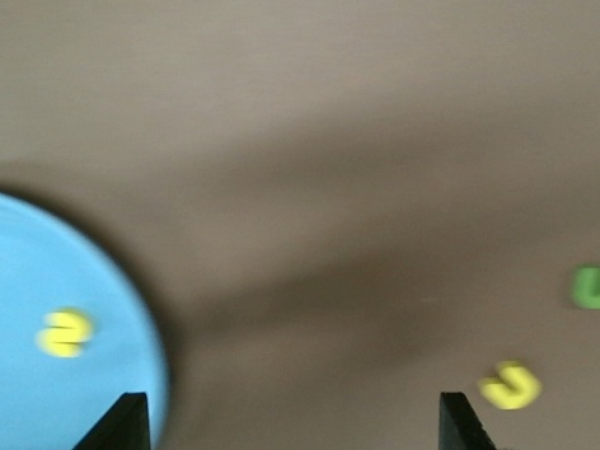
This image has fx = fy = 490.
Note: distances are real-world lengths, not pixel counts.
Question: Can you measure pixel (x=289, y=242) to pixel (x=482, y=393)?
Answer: 14.5 cm

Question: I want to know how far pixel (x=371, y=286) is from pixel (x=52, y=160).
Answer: 17.7 cm

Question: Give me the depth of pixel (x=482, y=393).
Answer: 28.3 cm

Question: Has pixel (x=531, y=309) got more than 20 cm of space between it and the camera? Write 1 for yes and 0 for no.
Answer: 1

